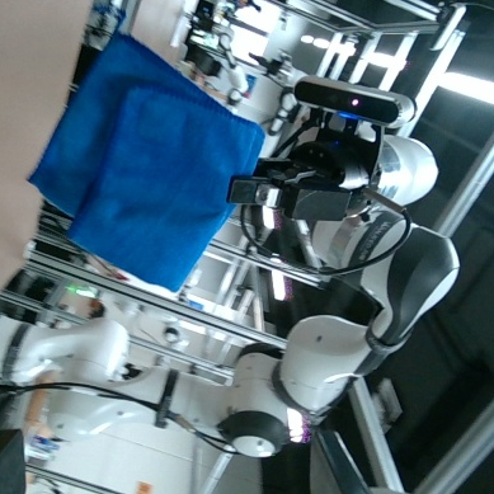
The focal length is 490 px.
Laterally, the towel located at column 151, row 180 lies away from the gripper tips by 3 cm to the left.
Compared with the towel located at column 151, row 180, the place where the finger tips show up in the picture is lower.
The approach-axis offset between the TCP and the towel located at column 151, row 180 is 27 cm.
